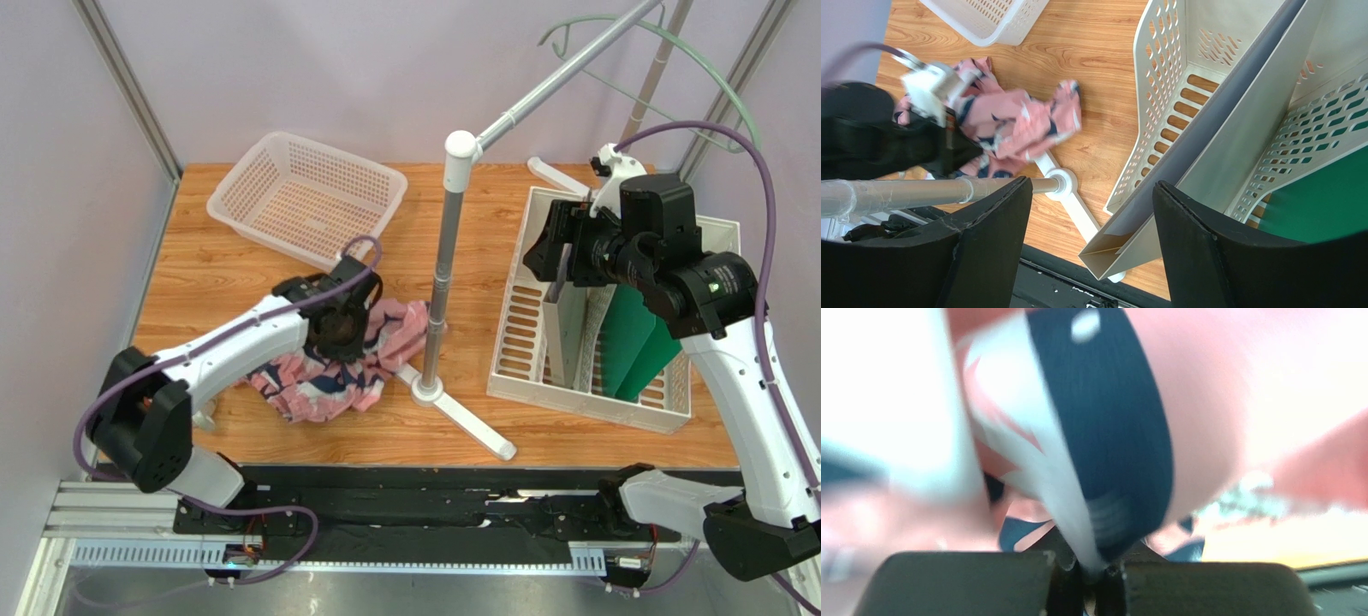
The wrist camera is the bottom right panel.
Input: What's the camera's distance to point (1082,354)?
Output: 9.9 centimetres
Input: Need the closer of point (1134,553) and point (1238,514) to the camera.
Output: point (1134,553)
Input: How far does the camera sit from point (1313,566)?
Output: 23.8 centimetres
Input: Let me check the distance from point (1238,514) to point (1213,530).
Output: 2.1 centimetres
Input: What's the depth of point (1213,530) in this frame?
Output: 21.0 centimetres
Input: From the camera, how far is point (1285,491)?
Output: 19.1 centimetres
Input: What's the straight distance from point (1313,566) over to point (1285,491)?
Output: 9.6 centimetres
